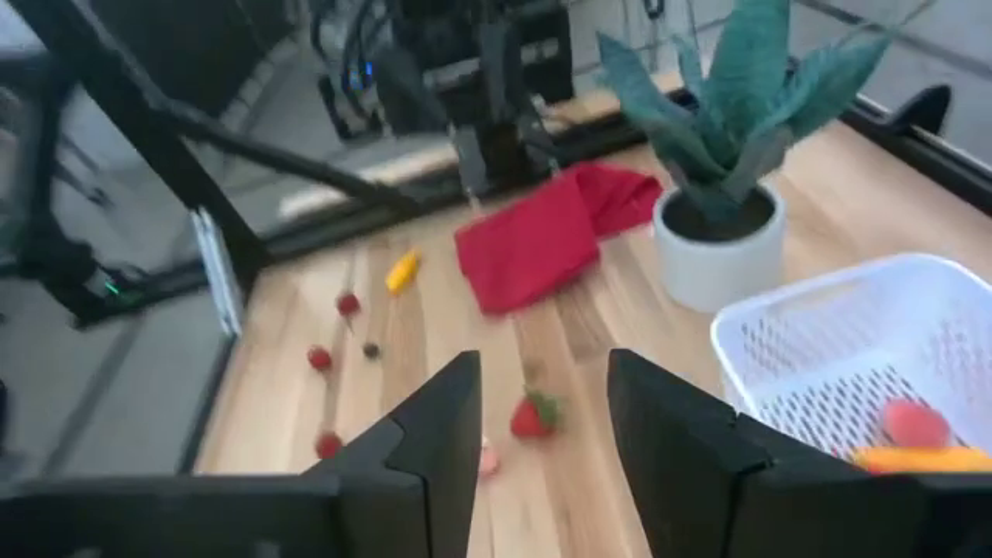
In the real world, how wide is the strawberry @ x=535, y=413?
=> approximately 3.2 cm
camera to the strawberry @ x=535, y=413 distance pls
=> approximately 37.9 cm
